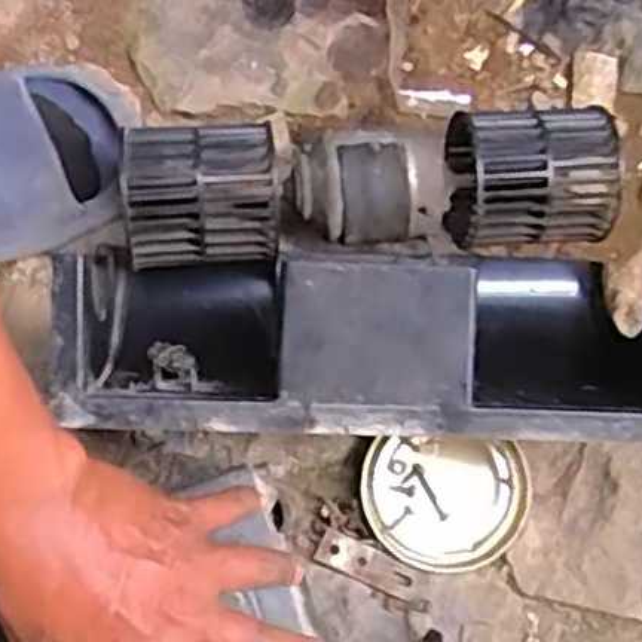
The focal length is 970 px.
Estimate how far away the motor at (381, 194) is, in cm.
59.7
